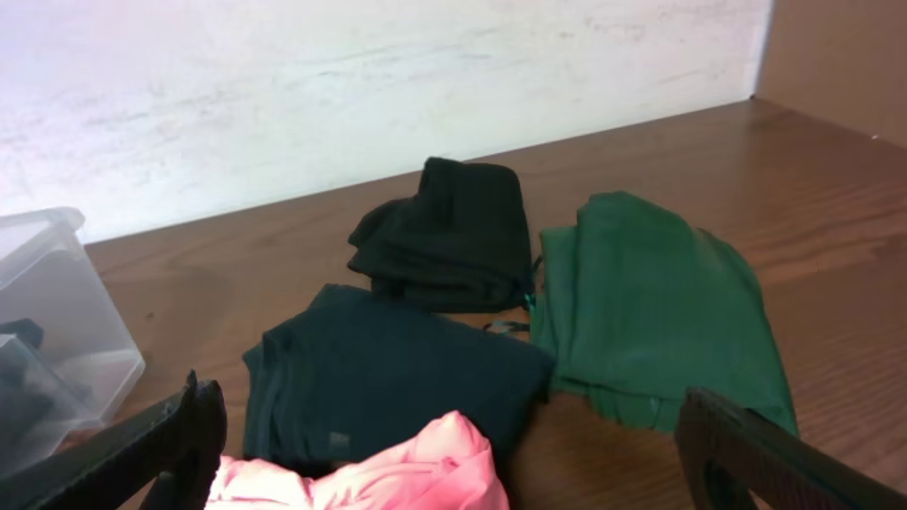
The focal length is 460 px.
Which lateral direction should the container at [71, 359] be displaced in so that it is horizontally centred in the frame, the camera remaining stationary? right
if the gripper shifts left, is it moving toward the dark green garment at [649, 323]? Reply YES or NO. NO
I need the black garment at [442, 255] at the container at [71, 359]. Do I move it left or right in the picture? left
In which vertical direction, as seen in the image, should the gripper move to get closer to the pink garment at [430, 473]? down
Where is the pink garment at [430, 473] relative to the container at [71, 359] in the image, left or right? right
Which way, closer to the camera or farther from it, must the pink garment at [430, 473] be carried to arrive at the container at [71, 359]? farther
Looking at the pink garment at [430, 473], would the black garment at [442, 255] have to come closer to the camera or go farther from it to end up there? closer
